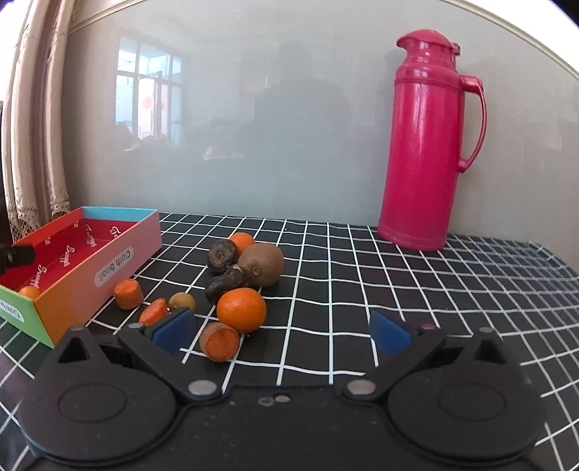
Question: Compare the depth of point (315, 458) and point (228, 272). Which is farther?
A. point (228, 272)
B. point (315, 458)
Answer: A

Question: what depth is point (477, 111) at
A. 81.7 cm
B. 39.8 cm
C. 19.4 cm
D. 167.9 cm
Answer: B

Question: What's the z-distance of point (433, 418) from the camera?
A. 4.1 cm
B. 15.2 cm
C. 7.9 cm
D. 2.1 cm
Answer: A

Question: Depth estimate for point (151, 221), please.
A. 13.3 cm
B. 21.0 cm
C. 33.0 cm
Answer: C

Question: Which of these two is further from the camera: point (341, 337), point (394, 400)?
A. point (341, 337)
B. point (394, 400)
Answer: A

Question: Point (151, 221) from point (394, 400), distance?
A. 35.2 cm
B. 18.8 cm
Answer: A

